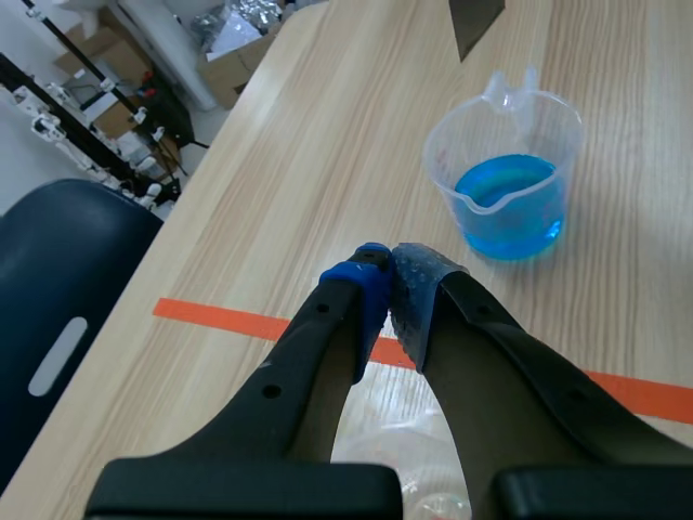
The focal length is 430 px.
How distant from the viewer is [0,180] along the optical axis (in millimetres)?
1571

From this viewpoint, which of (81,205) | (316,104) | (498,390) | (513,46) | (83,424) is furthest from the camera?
(81,205)

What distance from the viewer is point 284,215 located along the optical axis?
0.431 metres

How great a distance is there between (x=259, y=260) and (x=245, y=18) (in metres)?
2.138

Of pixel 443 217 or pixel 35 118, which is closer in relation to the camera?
pixel 443 217

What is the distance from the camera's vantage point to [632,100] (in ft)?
1.119

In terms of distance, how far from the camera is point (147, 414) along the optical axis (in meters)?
0.362

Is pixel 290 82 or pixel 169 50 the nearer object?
pixel 290 82

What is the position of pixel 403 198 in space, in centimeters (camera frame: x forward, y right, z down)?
(38.1, 4.7, -6.1)

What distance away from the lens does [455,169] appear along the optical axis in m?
0.312

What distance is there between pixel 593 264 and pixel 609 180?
2.92 inches

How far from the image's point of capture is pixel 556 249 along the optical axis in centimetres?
29.9

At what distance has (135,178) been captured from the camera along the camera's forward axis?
1855 mm

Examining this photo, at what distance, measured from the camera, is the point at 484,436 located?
84 mm

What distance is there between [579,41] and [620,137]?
0.445 ft

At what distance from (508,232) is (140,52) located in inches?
98.96

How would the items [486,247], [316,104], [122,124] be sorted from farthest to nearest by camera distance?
[122,124], [316,104], [486,247]

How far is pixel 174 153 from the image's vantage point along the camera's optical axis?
2.006m

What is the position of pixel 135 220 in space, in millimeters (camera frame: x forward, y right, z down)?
(591, -299, -66)

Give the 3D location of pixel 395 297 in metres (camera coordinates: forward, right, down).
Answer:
(0.122, 0.013, 0.008)

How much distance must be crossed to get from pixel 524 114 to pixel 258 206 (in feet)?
0.908

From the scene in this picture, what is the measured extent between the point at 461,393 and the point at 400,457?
0.195 m

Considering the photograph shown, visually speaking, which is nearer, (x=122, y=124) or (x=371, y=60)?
(x=371, y=60)
